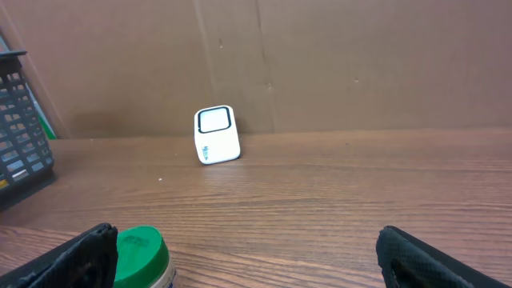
Is the green-lidded jar at <146, 271> less than 10cm from where the fingers end?
Answer: No.
